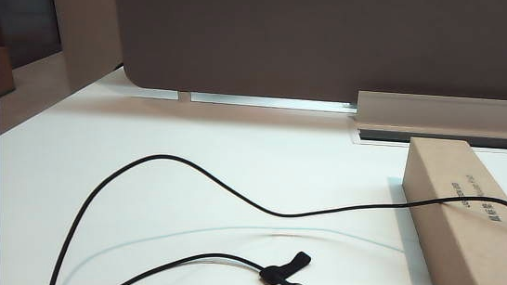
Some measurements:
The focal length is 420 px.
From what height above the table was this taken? The camera is at 0.242 m.
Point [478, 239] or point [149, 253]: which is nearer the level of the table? Point [149, 253] is lower.
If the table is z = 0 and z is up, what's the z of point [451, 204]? Its height is 0.066 m.
